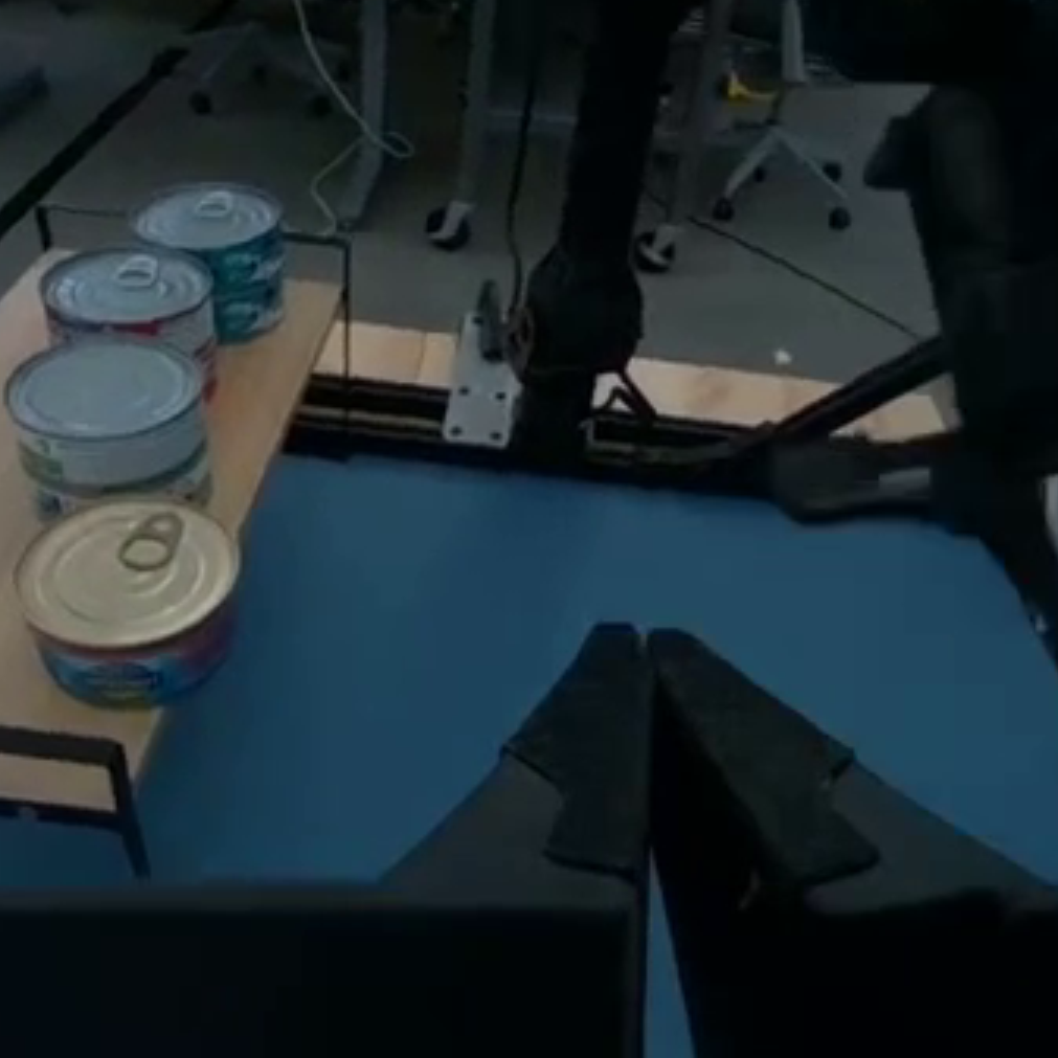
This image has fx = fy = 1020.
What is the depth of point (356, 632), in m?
0.648
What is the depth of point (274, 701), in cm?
59.9
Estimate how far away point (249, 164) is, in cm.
303.2
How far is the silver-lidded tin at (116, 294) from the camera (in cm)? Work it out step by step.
True size ≈ 9.4 cm
Edges: (48, 270), (216, 331)
Size in the image = √((216 − 48)² + (331 − 270)²) = 179 px
Distance = focal length × true size / size in the image = 1020 × 9.4 / 179 = 53.6 cm
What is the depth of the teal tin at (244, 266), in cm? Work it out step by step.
True size ≈ 9.9 cm
Edges: (182, 187), (281, 313)
Size in the image = √((281 − 182)² + (313 − 187)²) = 160 px
Distance = focal length × true size / size in the image = 1020 × 9.9 / 160 = 63.1 cm
